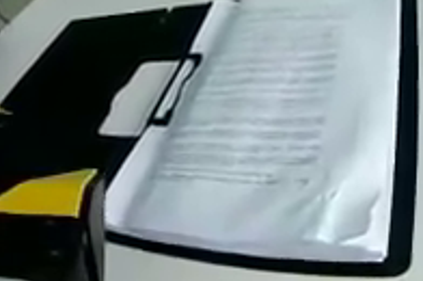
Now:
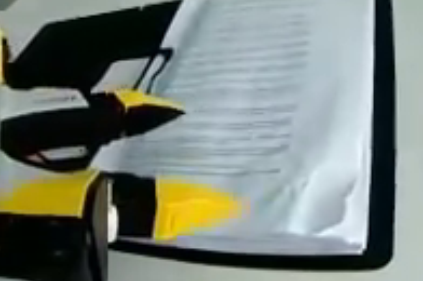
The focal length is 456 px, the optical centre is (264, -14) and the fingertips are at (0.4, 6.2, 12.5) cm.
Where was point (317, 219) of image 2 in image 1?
[344, 229]
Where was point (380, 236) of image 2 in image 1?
[400, 245]
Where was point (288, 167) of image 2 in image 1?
[316, 178]
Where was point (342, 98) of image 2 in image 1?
[368, 111]
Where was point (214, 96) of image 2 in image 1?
[245, 104]
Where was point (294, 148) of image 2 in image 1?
[323, 159]
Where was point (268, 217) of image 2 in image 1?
[297, 225]
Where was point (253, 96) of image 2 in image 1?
[283, 106]
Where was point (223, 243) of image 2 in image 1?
[252, 248]
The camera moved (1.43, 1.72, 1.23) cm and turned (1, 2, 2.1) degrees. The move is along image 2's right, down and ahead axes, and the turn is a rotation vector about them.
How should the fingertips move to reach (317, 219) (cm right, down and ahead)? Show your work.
In image 1: (344, 229)
Lens distortion: too large to triangulate
Depth by eye: about 22.6 cm
Right of the camera: about 2.9 cm
Down from the camera: about 12.8 cm
Offset = (right, down, depth) - fingertips = (2.9, 12.8, 22.6) - (0.4, 6.2, 12.5) = (2.5, 6.6, 10.1) cm
Between the fingers? no
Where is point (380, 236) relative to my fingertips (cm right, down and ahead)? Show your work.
In image 1: (400, 245)
Lens distortion: too large to triangulate
Depth by eye: about 21.7 cm
Right of the camera: about 6.4 cm
Down from the camera: about 13.7 cm
Offset = (right, down, depth) - fingertips = (6.4, 13.7, 21.7) - (0.4, 6.2, 12.5) = (6.0, 7.5, 9.2) cm
Between the fingers? no
